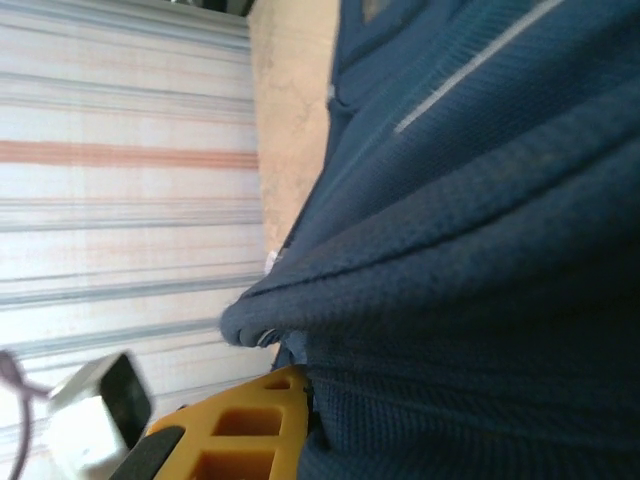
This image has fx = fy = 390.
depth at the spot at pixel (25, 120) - 58.8cm
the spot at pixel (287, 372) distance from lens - 8.3cm
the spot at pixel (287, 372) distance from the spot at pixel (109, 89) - 70.6cm
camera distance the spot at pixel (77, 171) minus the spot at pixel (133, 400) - 40.3cm
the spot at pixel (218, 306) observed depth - 70.5cm
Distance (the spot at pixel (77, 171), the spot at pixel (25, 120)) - 9.9cm
